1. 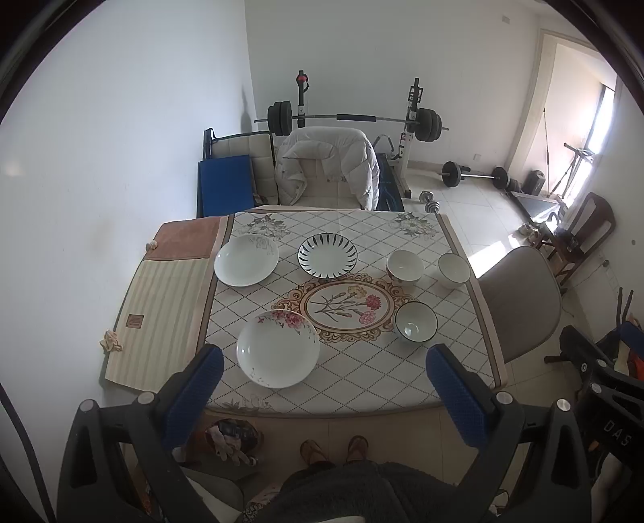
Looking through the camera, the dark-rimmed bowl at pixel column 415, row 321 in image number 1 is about 0.632 meters away.
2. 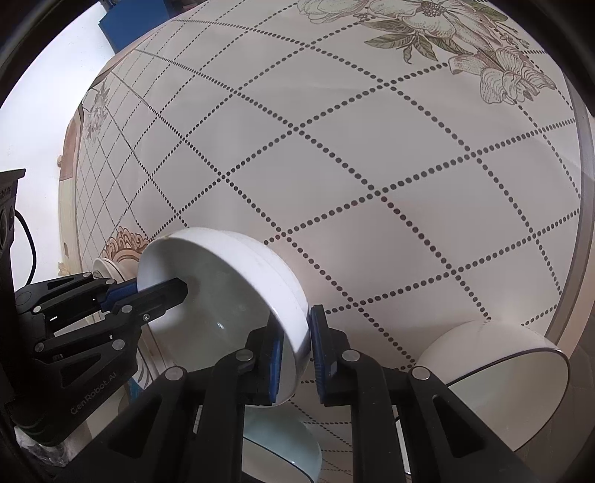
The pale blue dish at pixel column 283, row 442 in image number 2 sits 0.130 meters from the camera.
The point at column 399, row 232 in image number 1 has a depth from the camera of 0.853 meters.
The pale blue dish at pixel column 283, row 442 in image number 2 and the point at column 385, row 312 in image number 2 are 0.126 meters apart.
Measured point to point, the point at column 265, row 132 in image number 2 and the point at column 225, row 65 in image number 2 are 0.084 meters apart.
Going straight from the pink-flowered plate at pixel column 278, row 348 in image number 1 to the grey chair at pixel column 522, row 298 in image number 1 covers 0.840 meters.
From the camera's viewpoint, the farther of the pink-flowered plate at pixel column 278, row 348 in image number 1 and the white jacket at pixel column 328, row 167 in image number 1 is the white jacket.
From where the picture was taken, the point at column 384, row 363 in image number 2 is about 0.137 meters away.
